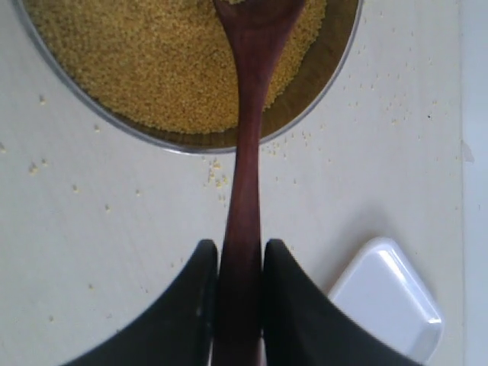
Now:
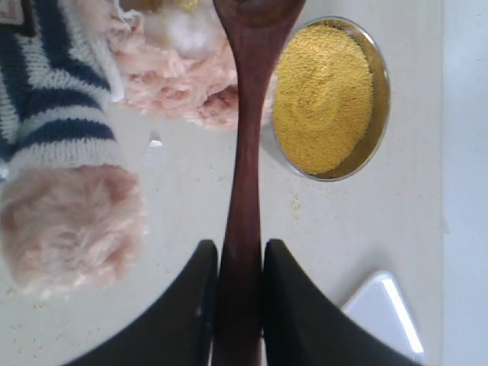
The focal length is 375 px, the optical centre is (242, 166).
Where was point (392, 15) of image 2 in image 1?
out of view
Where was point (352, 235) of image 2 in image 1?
[327, 199]
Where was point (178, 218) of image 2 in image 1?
out of view
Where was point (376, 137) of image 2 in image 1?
[343, 32]
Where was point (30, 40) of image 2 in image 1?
out of view
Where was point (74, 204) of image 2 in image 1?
out of view
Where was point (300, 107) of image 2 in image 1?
out of view
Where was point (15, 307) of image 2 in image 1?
out of view
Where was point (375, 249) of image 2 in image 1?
[365, 210]
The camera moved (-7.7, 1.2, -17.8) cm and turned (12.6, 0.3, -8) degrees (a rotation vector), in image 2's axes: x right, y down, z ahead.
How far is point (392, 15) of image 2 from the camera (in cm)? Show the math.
In image 1: out of view, so can't triangulate
Estimated depth: about 44.8 cm
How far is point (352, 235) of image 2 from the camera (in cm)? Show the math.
In image 1: (327, 199)
Lens distortion: small
Corrected for the turn = (327, 199) rotated by (-12.6, -0.3, 8) degrees = (317, 297)
Parallax in y = 297 - 235 = 62 px
Pixels from centre = 297 - 166 = 131 px
Depth = (focal length * move down - pixels from centre * move ahead) / parallax = (375 * 1.2 - 131 * (-17.8)) / 62 = (450 - (-2331.8)) / 62 = 2781.8 / 62 = 44.9 cm
